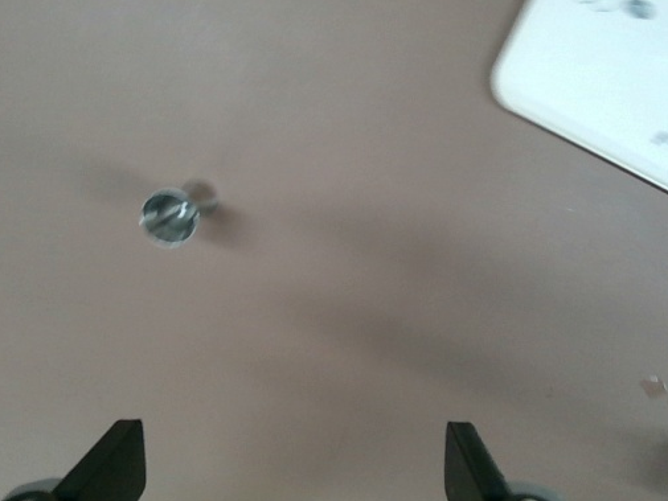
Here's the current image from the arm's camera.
A string stretched from pixel (78, 212) to pixel (25, 369) would measure 20 centimeters.
From the viewpoint of this photo, pixel (154, 16) is 50 centimeters away.
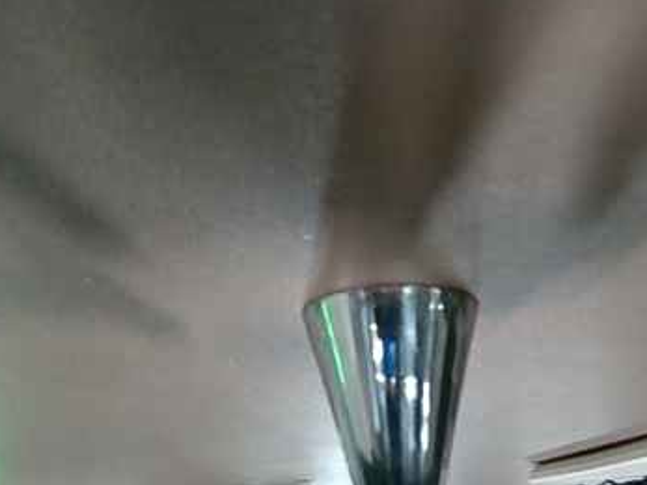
A string stretched from pixel (633, 349) to pixel (396, 241) would measure 13 centimeters.
From the viewpoint of this photo, pixel (633, 349) is 22 centimeters away.
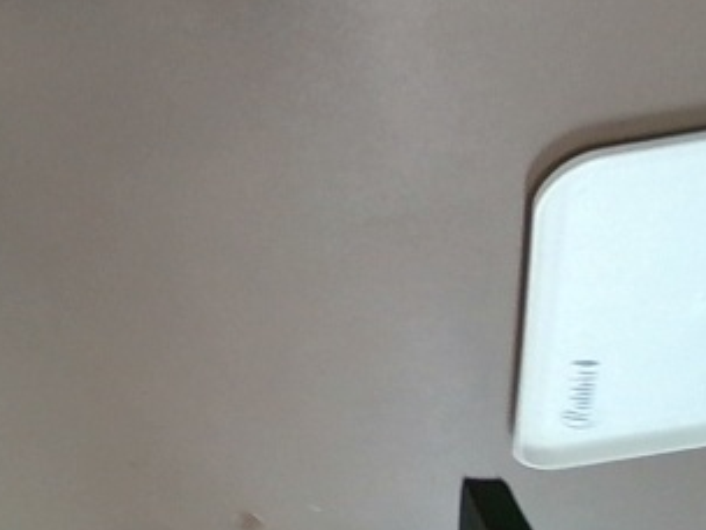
A string stretched from pixel (275, 405) to pixel (607, 345) would measure 21 centimeters.
From the viewpoint of this photo, pixel (291, 284) is 51 centimeters away.
